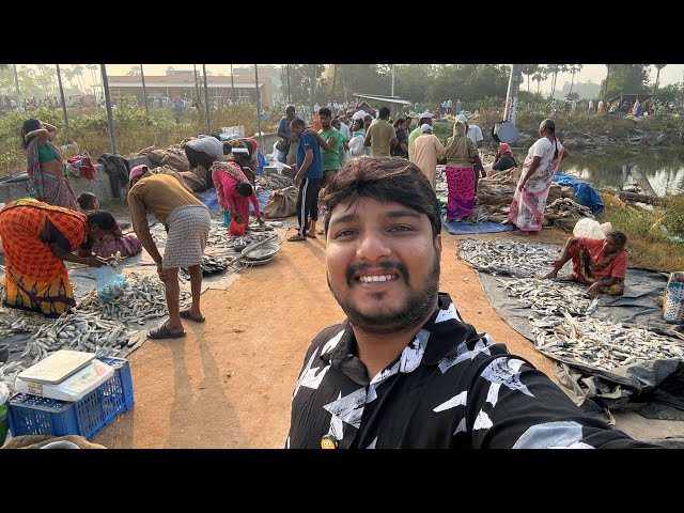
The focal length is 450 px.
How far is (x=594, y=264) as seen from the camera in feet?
19.4

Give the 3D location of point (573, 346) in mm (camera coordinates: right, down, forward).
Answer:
(2338, 913, 4531)

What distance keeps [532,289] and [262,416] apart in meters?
4.01

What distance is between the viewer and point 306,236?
810cm

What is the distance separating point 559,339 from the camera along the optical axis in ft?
15.3

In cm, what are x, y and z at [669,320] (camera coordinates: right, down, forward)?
(369, 72, 505)

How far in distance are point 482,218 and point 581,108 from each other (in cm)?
3894

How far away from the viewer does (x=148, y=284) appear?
575cm

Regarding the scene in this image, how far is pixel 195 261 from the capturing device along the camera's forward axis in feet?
15.2

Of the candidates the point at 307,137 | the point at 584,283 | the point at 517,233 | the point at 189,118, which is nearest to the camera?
the point at 584,283

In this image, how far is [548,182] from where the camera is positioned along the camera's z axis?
26.9 feet

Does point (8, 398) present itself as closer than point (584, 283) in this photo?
Yes

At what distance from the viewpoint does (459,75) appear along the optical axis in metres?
43.5

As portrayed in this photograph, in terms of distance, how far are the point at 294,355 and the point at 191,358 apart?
1014mm

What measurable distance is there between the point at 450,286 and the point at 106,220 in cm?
432

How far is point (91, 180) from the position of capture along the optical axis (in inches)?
349

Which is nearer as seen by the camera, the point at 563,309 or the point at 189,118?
the point at 563,309

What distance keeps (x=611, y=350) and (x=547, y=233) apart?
188 inches

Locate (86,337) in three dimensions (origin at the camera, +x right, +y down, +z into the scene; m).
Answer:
(-2.60, 0.82, 4.55)

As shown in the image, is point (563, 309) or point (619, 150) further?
point (619, 150)

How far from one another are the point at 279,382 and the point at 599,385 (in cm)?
278

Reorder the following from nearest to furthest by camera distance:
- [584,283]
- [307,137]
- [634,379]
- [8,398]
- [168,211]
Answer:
[8,398] → [634,379] → [168,211] → [584,283] → [307,137]

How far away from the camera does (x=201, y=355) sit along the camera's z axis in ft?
14.8
